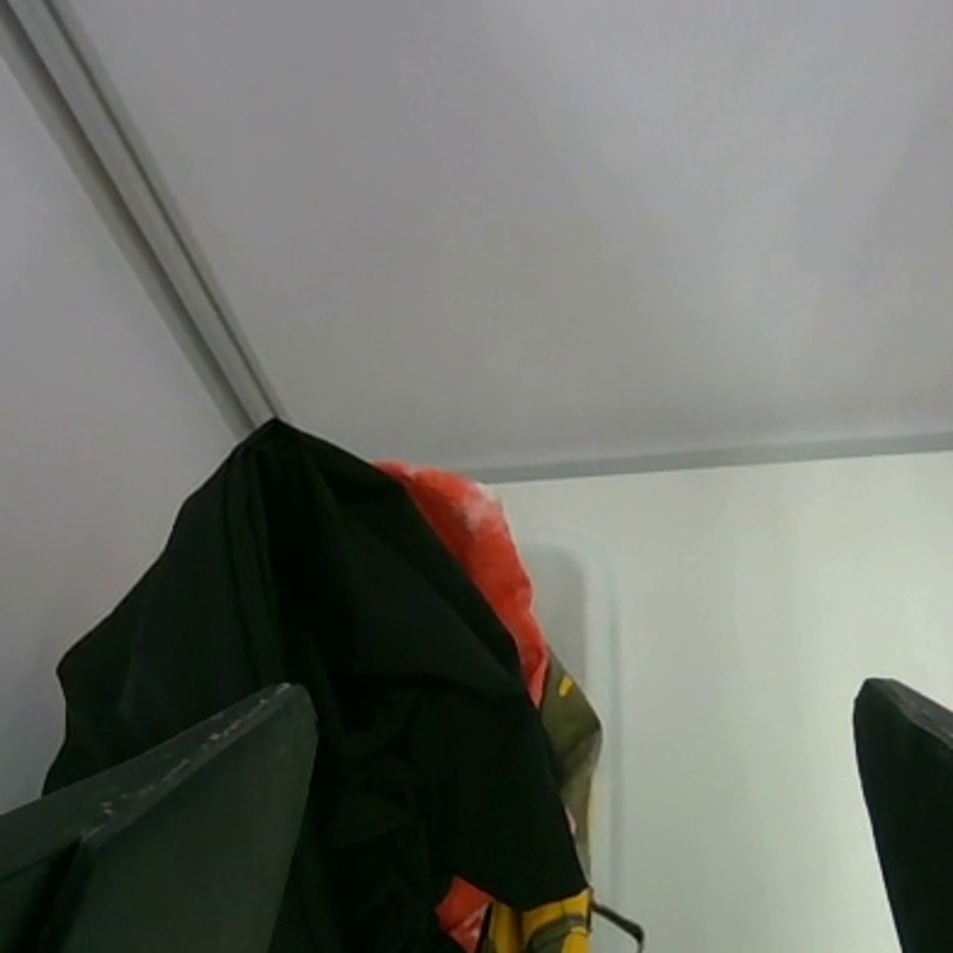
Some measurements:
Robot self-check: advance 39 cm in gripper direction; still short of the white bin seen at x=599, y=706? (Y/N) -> N
